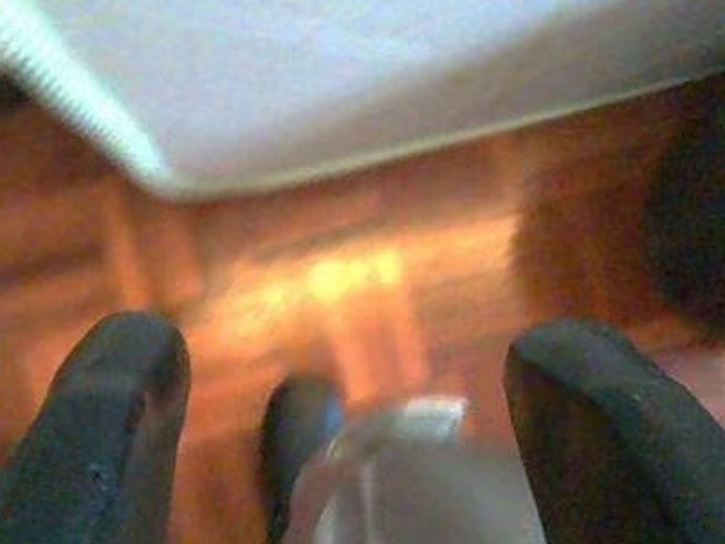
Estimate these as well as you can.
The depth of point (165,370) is 86 millimetres.
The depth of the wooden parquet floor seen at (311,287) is 643 millimetres.
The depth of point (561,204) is 667 millimetres.
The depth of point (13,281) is 615 millimetres.
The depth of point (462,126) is 614 millimetres.
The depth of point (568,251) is 666 millimetres.
